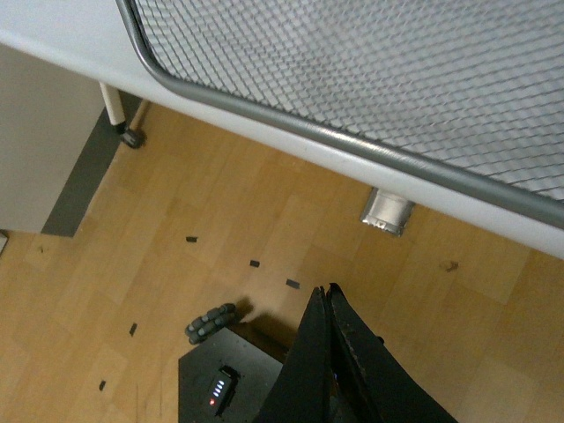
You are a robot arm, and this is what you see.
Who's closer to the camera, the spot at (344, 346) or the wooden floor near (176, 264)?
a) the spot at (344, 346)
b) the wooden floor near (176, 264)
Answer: a
